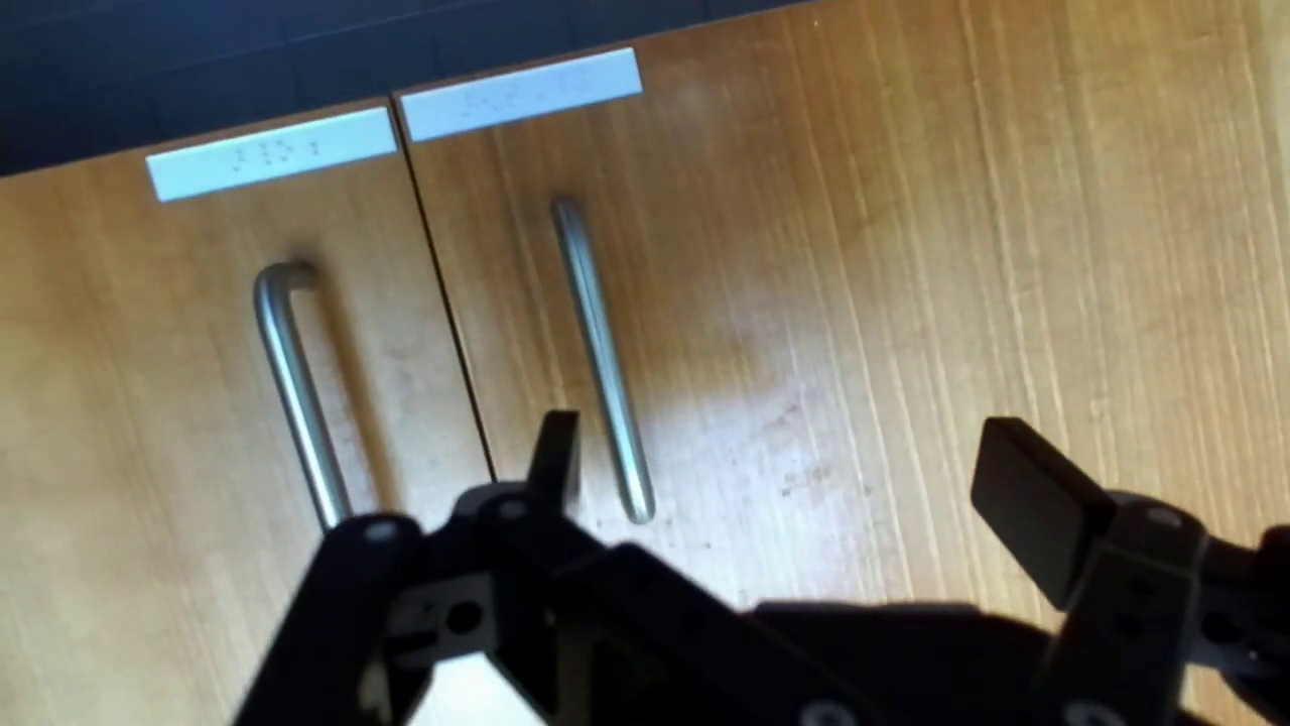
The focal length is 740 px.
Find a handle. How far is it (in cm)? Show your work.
Location: (575, 250)
Endpoints: (564, 199), (643, 522)
Apparent size = √((643 - 564)² + (522 - 199)²) = 333 px
Real size ≈ 9.9 cm
Depth = focal length × real size / apparent size = 740 × 9.9 / 333 = 22.0 cm
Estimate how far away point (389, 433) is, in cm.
24.8
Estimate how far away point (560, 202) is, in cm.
21.8
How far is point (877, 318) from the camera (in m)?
0.25
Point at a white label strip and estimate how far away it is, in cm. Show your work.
Location: (477, 104)
Endpoints: (406, 119), (638, 70)
Apparent size = √((638 - 406)² + (119 - 70)²) = 237 px
Real size ≈ 7.6 cm
Depth = focal length × real size / apparent size = 740 × 7.6 / 237 = 23.7 cm
